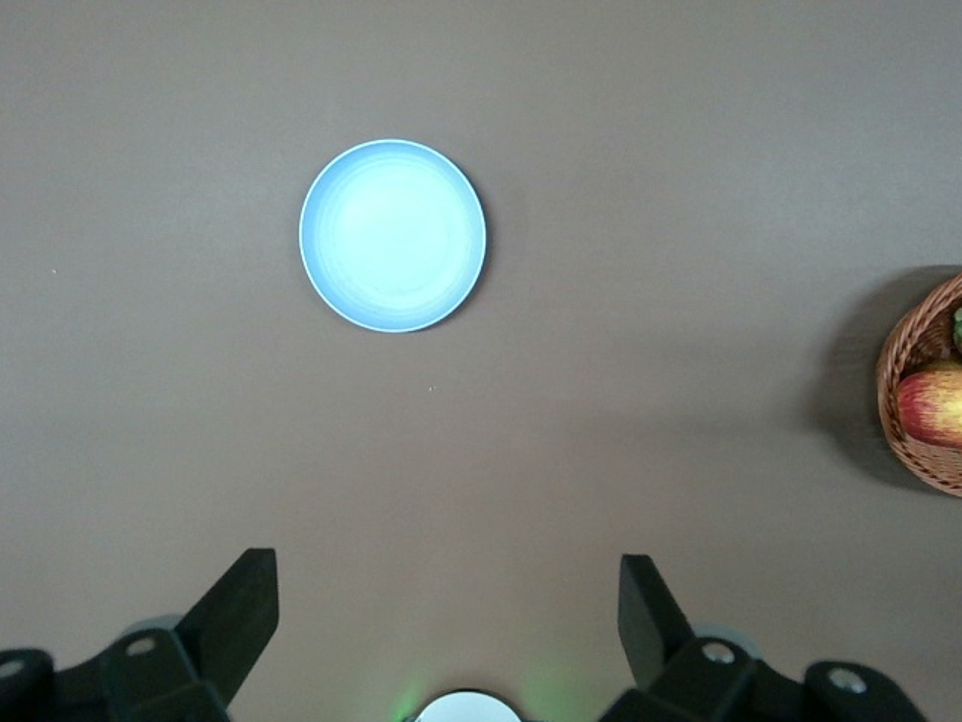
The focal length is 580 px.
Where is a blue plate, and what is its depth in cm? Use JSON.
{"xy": [393, 218], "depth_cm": 62.8}
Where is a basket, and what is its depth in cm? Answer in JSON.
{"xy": [920, 339], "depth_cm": 58.3}
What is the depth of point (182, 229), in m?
0.646
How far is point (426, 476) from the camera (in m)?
0.682
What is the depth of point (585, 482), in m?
0.674
